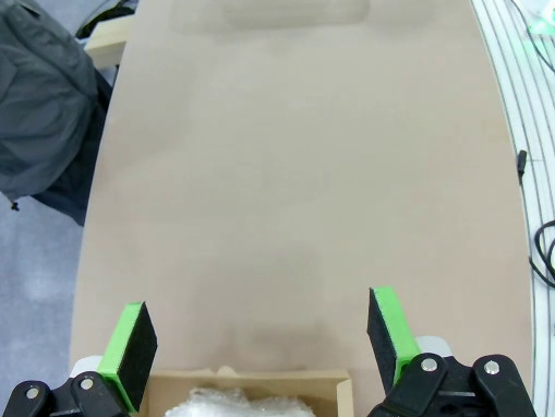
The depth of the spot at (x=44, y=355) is 1.417 m.
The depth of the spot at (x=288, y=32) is 0.575 m.
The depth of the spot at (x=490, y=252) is 0.444 m.
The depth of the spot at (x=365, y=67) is 0.540 m.
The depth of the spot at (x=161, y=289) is 0.481 m.
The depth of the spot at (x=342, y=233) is 0.475 m.
